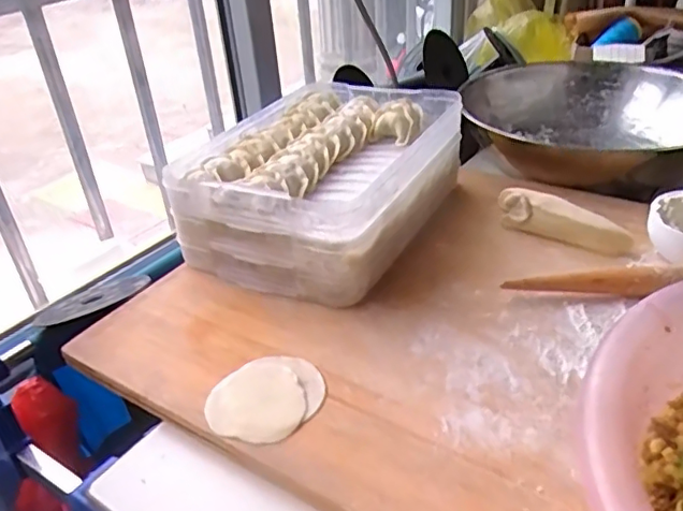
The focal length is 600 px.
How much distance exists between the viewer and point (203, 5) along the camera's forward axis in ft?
2.791

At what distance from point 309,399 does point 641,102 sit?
57.7 cm

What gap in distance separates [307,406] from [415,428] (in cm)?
7.4

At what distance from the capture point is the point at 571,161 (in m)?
0.634

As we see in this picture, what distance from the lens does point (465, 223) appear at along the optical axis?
0.606 m

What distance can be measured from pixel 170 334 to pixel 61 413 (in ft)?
0.432

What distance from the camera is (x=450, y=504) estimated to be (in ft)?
1.135

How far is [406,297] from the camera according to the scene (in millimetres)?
512

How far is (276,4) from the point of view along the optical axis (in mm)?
940

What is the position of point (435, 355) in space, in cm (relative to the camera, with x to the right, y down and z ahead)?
(7.0, 7.5, 44.8)

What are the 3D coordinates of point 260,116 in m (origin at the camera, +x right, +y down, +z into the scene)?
(-0.087, -0.149, 0.644)

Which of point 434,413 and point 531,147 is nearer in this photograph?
point 434,413

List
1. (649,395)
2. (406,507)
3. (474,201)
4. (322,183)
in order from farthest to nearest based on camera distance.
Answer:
(474,201) → (322,183) → (406,507) → (649,395)

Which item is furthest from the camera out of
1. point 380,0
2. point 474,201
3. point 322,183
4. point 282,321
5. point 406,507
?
point 380,0

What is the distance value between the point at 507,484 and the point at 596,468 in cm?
12.4

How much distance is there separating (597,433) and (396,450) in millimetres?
154

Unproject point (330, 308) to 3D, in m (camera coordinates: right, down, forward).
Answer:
(-0.010, 0.045, 0.508)

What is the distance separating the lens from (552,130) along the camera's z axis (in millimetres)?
831

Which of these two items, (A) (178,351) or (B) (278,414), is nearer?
(B) (278,414)

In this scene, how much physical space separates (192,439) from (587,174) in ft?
1.573

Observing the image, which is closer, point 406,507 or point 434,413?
point 406,507

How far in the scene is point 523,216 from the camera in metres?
0.573

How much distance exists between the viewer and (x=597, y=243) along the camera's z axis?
53.5 cm
